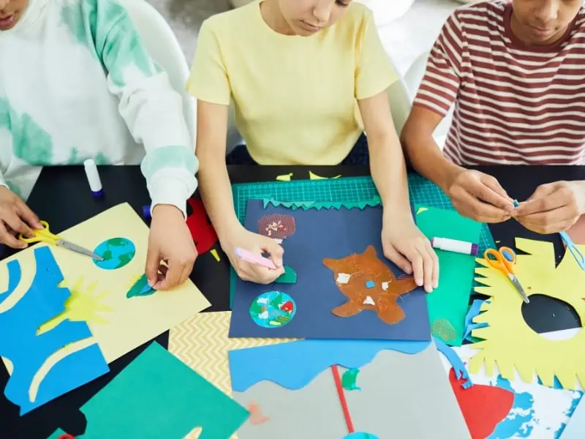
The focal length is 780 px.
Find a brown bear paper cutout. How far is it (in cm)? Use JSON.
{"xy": [364, 295], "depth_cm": 156.9}
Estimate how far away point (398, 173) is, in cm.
181.9
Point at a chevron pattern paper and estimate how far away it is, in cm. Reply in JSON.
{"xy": [210, 346], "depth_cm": 150.1}
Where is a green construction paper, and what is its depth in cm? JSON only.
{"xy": [450, 272], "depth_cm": 161.7}
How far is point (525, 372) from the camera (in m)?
1.450
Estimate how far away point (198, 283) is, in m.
1.611
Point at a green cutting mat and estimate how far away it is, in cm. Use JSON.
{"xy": [339, 194], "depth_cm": 181.6}
